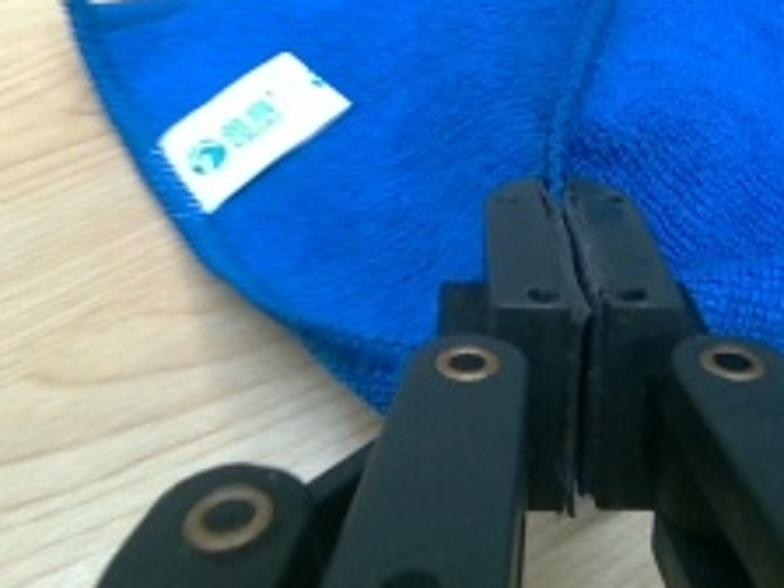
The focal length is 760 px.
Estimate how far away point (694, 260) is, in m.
0.13
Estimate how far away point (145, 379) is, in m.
0.12
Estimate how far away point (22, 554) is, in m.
0.11
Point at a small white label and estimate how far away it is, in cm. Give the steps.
Location: (278, 103)
Opposite edges: (179, 178), (314, 78)
Size in pixels = √((314 − 179)² + (178 − 78)²) = 168 px
Actual size ≈ 3.4 cm
Distance from the camera = focal length × actual size ÷ size in pixels = 760 × 3.4 ÷ 168 = 15.4 cm
